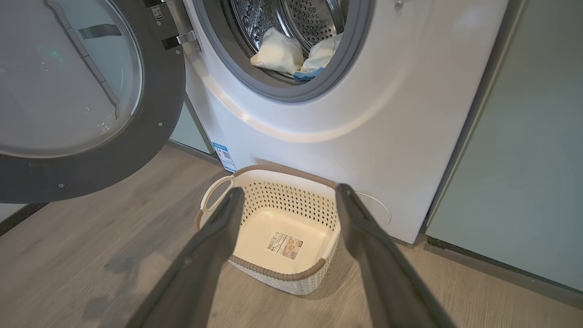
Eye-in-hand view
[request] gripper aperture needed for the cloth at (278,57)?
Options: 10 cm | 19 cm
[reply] 10 cm
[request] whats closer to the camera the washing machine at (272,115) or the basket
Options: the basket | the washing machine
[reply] the washing machine
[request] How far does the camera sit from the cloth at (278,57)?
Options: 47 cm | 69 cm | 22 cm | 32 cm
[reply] 47 cm
